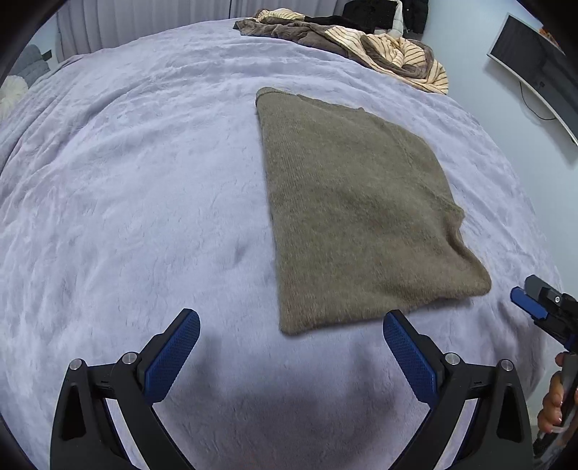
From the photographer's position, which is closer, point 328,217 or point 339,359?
point 339,359

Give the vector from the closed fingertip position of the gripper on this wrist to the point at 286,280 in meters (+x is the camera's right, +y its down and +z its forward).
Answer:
(-0.003, -0.013, 0.013)

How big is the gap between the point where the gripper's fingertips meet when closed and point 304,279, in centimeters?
2.0

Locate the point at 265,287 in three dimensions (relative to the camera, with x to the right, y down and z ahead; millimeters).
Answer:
(-18, 29, 156)

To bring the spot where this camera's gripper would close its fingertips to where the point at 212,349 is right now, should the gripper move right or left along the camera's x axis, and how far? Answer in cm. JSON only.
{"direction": "left", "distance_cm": 5.2}

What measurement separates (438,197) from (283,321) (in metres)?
0.197

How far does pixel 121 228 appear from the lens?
0.540ft

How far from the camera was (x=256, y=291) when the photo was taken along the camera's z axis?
15.4 centimetres

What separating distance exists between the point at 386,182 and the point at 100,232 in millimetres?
284

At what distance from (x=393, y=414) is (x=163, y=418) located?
16.3 cm

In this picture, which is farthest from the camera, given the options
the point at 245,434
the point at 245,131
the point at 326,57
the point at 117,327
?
the point at 326,57

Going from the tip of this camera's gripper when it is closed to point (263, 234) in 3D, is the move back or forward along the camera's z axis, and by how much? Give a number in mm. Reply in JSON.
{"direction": "forward", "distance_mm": 48}

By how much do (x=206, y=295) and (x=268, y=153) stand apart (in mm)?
132

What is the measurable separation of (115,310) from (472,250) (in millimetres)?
373

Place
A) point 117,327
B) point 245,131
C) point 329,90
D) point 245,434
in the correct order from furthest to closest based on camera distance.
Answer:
1. point 329,90
2. point 245,131
3. point 117,327
4. point 245,434

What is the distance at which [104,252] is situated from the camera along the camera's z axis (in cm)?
15.1

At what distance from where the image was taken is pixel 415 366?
0.071 m

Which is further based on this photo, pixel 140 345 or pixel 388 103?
pixel 388 103

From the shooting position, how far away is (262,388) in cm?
12.2

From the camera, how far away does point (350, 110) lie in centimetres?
24.1

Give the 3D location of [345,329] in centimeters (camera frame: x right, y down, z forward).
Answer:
(3.9, 5.8, 14.6)

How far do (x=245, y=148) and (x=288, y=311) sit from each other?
0.611 ft

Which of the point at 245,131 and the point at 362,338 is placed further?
the point at 245,131

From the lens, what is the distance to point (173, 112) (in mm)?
249

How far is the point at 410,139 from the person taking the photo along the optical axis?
0.229 m

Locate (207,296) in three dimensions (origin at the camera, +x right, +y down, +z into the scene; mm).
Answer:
(-60, 35, 148)

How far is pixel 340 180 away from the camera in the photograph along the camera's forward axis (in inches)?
6.51
